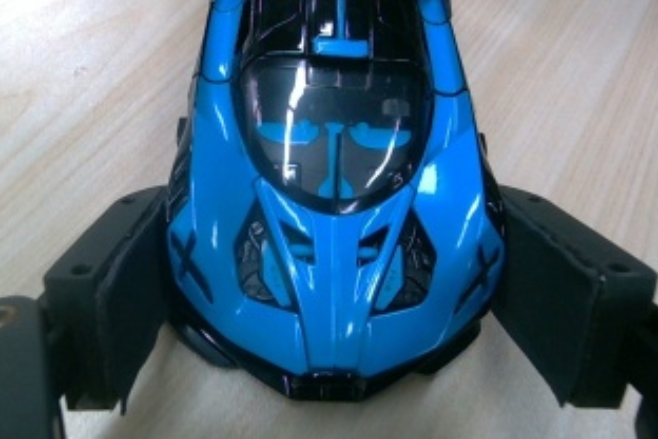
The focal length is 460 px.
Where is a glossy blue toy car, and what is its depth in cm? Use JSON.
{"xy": [334, 237], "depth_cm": 7.7}
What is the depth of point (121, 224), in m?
0.07
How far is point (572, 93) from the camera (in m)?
0.14
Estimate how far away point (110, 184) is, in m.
0.12
